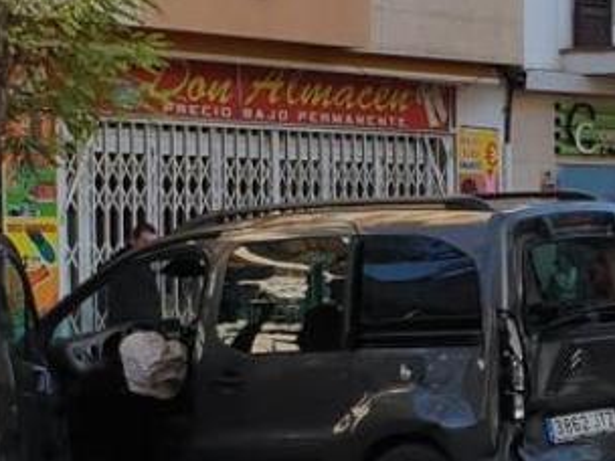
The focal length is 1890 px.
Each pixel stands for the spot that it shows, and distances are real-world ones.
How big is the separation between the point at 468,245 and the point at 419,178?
10.2 meters

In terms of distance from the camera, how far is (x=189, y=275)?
1020 centimetres

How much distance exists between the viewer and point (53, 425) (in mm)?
10391

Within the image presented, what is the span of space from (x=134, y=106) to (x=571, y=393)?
5.27 meters

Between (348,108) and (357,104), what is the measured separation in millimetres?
128

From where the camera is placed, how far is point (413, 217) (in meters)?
9.66

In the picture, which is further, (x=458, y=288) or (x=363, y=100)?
(x=363, y=100)

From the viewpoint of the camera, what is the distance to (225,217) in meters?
10.4

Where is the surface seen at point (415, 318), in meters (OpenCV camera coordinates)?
(0.54, 0.44, 9.52)

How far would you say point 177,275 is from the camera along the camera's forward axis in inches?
404

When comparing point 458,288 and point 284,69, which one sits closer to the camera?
point 458,288

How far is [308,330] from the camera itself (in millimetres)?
9781

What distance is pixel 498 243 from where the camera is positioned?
9304 millimetres

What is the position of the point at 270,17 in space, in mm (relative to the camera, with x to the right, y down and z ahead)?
(-339, -1965, 17514)

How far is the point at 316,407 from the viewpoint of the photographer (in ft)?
31.8

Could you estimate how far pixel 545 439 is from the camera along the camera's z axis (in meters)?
9.39

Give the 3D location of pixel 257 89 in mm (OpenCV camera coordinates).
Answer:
(-467, -1342, 18172)

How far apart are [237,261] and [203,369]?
589mm

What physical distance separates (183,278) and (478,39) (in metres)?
9.86

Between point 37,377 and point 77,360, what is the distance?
0.84 feet

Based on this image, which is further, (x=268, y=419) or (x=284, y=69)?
(x=284, y=69)
